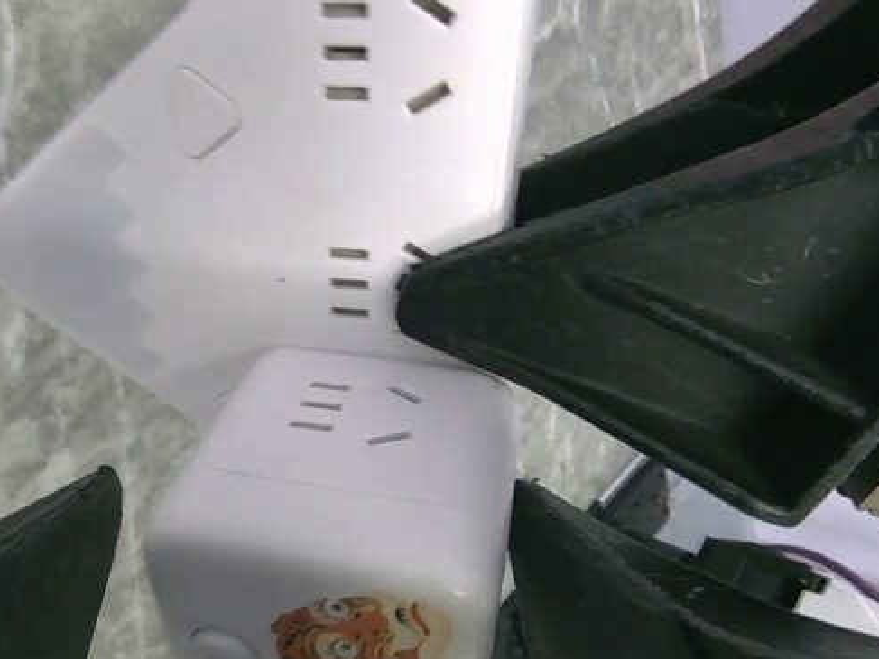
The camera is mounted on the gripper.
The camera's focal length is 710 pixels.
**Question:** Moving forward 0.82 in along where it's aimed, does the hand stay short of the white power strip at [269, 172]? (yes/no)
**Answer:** Yes.

